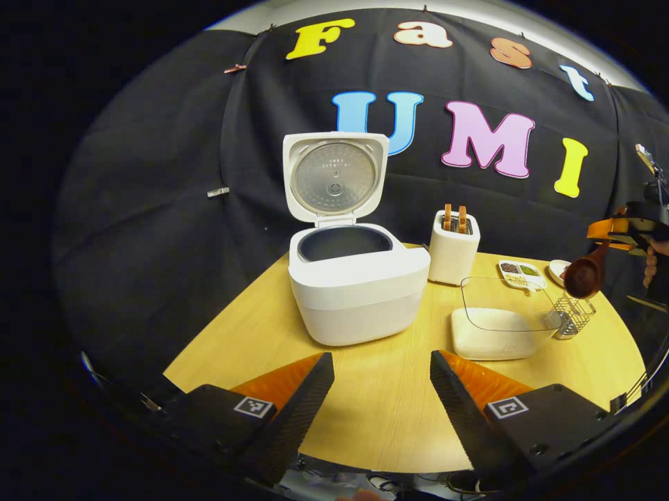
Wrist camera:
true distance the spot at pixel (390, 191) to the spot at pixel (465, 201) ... 0.27 m
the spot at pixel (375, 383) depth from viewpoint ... 0.30 m
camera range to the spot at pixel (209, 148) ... 0.72 m
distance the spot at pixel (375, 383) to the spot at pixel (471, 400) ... 0.29 m
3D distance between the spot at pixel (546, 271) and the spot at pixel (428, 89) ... 0.85 m
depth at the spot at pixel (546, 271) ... 0.51 m
